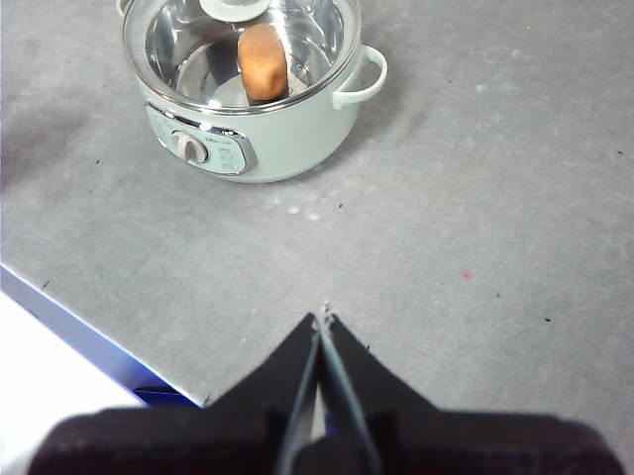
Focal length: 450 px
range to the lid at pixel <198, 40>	52.2cm
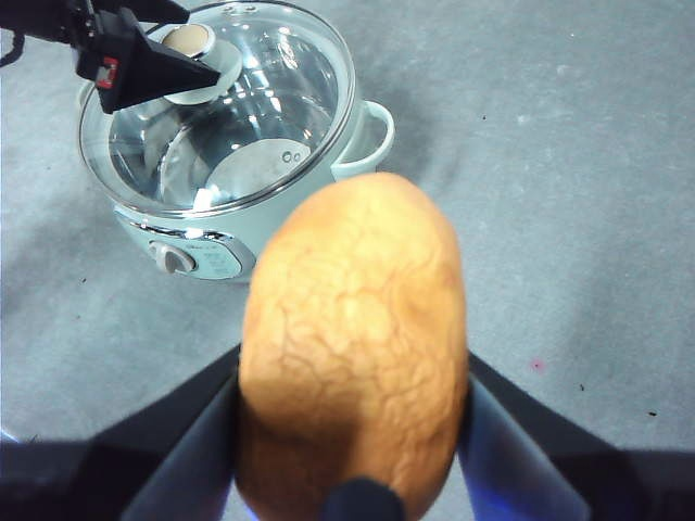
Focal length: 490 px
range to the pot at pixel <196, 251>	39.7cm
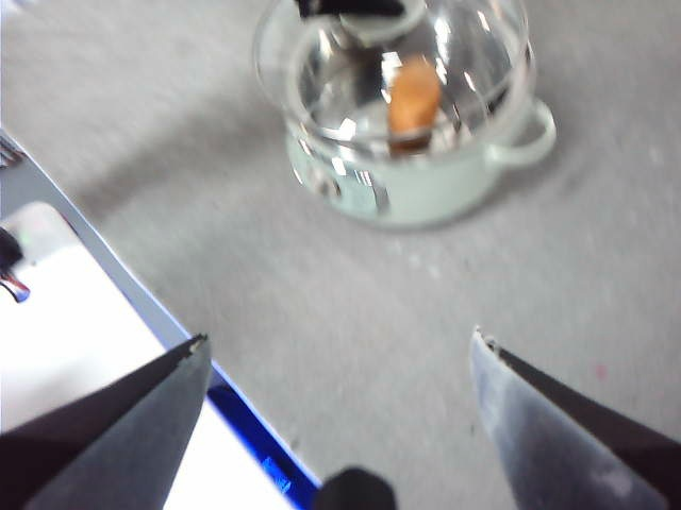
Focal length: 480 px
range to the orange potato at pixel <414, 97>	47.2cm
